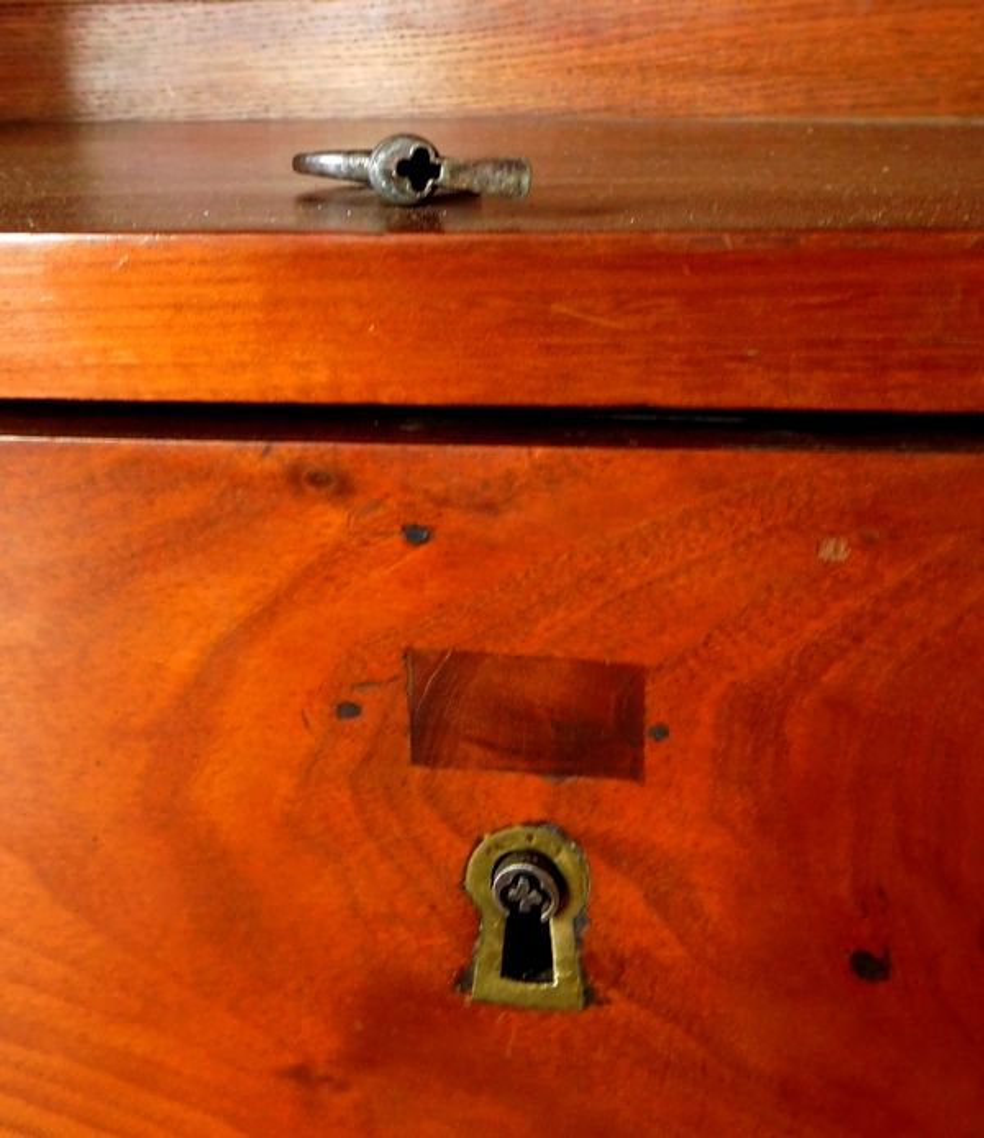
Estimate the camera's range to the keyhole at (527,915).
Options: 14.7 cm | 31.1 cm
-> 31.1 cm
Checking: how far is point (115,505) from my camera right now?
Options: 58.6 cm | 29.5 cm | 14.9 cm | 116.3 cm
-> 29.5 cm
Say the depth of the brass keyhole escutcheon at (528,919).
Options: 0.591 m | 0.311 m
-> 0.311 m
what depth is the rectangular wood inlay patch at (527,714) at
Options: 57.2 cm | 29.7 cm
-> 29.7 cm
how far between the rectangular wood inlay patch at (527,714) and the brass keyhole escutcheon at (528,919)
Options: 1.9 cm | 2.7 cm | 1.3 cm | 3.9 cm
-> 3.9 cm
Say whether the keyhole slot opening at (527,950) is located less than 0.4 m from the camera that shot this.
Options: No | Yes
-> Yes
